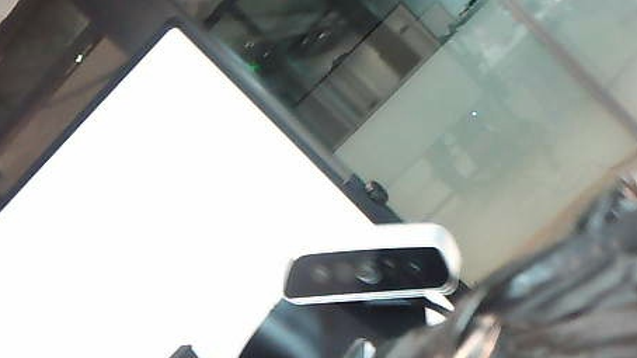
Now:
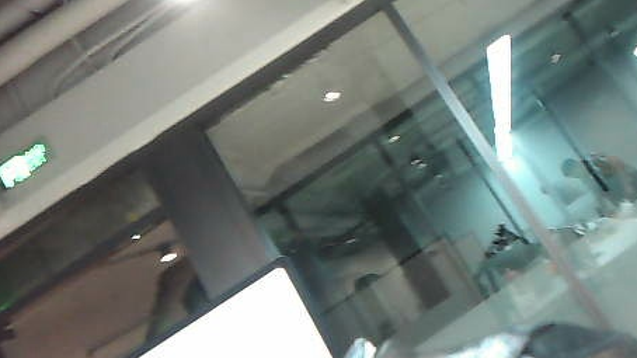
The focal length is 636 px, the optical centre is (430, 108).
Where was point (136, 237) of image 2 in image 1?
[80, 59]
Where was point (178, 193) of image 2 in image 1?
[105, 6]
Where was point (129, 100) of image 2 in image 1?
out of view
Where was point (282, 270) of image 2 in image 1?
[180, 33]
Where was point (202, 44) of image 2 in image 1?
out of view
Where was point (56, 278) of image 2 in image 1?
[16, 115]
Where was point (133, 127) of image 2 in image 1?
out of view
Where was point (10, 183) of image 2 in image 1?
out of view
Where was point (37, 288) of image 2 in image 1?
[1, 128]
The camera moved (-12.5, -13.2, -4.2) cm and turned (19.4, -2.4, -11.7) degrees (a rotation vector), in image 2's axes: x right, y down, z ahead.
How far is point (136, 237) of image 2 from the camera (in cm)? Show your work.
In image 1: (80, 59)
Lens distortion: small
With the camera's turn undone = (80, 59) rotated by (-19.4, 2.4, 11.7) degrees = (105, 207)
Disparity in x = 105 - 136 = -31 px
Pixels from centre = 105 - 430 = -325 px
Depth = (focal length * move right - pixels from centre * move ahead) / disparity = (636 * (-12.5) - (-325) * (-4.2)) / (-31) = (-7950 - 1365) / (-31) = -9315 / (-31) = 300.5 cm
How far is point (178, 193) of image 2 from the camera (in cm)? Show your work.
In image 1: (105, 6)
Lens distortion: small
With the camera's turn undone = (105, 6) rotated by (-19.4, 2.4, 11.7) degrees = (147, 162)
Disparity in x = 147 - 178 = -31 px
Pixels from centre = 147 - 430 = -283 px
Depth = (focal length * move right - pixels from centre * move ahead) / disparity = (636 * (-12.5) - (-283) * (-4.2)) / (-31) = (-7950 - 1188.6) / (-31) = -9138.6 / (-31) = 294.8 cm
